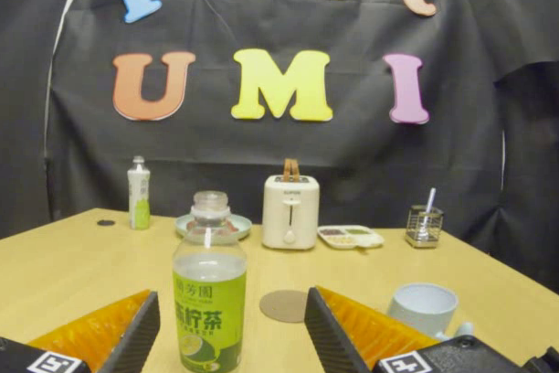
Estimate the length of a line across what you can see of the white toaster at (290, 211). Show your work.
Real size ≈ 12.5 cm
Edges: (263, 210), (318, 213)
Apparent size = √((318 − 263)² + (213 − 210)²) = 55 px
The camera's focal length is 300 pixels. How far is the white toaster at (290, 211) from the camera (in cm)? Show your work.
Depth = focal length × real size / apparent size = 300 × 12.5 / 55 = 68.2 cm
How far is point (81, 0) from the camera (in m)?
0.953
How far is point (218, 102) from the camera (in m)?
1.002
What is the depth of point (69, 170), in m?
0.993
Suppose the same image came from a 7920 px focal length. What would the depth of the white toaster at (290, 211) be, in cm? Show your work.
Depth = focal length × real size / apparent size = 7920 × 12.5 / 55 = 1800.0 cm
